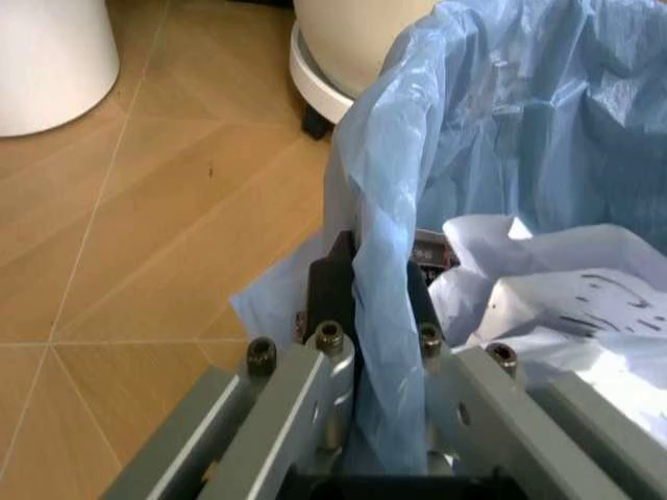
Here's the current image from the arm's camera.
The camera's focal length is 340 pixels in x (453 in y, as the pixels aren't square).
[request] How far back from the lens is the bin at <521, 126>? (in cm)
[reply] ~18.3 cm
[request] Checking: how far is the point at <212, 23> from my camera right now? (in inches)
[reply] ~36.8 in
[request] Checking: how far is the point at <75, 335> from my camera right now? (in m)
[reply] ~0.492 m
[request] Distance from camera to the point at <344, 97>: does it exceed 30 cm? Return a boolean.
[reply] true
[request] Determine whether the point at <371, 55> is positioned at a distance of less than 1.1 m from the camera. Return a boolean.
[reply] true
